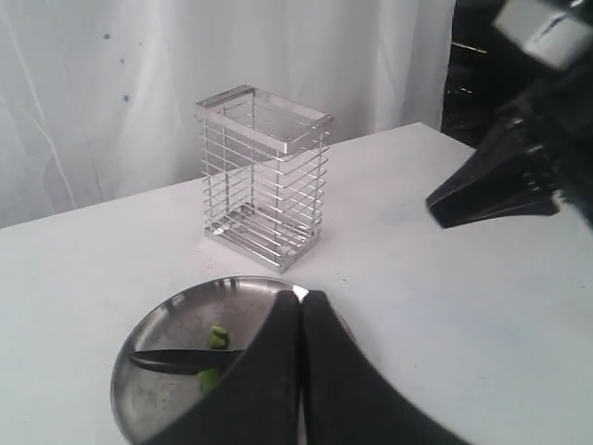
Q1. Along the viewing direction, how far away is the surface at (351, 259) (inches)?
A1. Its depth is about 26.2 in.

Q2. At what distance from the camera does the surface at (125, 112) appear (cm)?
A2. That's 81.0 cm.

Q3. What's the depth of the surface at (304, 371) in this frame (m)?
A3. That's 0.090 m.

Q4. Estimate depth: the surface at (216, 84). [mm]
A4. About 869 mm.

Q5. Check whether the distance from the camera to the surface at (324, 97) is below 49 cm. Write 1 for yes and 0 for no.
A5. 0

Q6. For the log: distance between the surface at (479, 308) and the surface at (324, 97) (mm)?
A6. Best guess: 576 mm.

